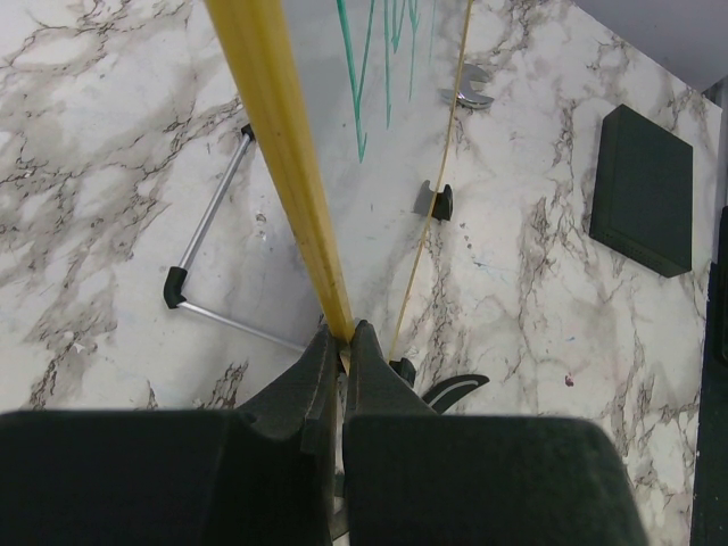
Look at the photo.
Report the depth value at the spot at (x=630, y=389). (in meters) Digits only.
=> 0.382
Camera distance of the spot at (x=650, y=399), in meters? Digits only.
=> 0.385
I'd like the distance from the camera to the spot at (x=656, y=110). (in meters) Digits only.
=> 0.524
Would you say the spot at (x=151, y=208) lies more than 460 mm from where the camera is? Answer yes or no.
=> no
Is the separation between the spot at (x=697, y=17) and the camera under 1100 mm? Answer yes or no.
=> yes
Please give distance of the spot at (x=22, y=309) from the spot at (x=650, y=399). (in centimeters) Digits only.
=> 47.4
